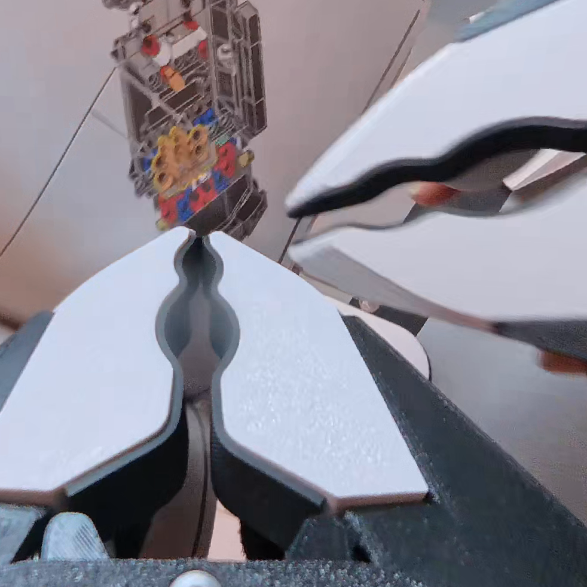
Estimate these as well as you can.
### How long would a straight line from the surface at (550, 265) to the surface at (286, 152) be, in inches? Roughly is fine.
~3 in

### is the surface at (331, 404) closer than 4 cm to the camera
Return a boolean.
false

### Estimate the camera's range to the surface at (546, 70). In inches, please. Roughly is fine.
Its depth is about 4 in.

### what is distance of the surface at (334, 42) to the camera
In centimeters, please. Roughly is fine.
Estimated at 15 cm.

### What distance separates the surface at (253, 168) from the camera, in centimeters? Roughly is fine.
The depth is 15 cm.

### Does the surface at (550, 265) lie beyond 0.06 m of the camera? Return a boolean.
true

